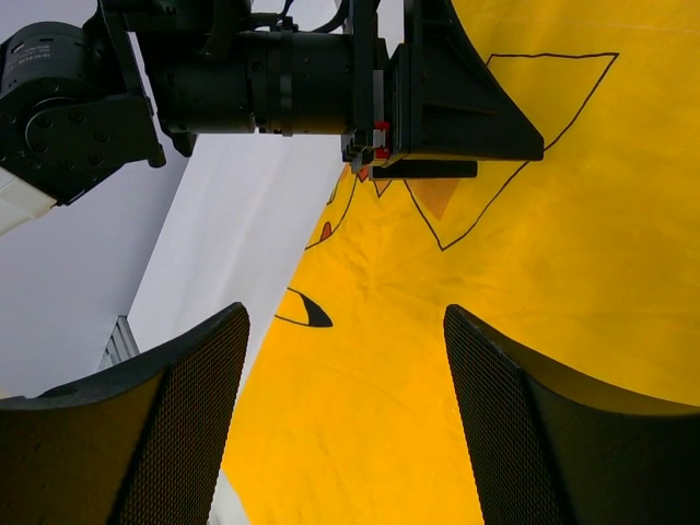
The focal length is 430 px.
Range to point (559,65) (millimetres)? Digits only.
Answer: 281
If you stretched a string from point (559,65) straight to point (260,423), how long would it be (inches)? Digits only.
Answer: 15.9
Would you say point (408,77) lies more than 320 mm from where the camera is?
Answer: No.
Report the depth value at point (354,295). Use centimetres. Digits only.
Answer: 37.5
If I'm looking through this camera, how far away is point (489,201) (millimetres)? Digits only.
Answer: 299
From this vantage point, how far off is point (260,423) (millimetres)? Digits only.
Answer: 434
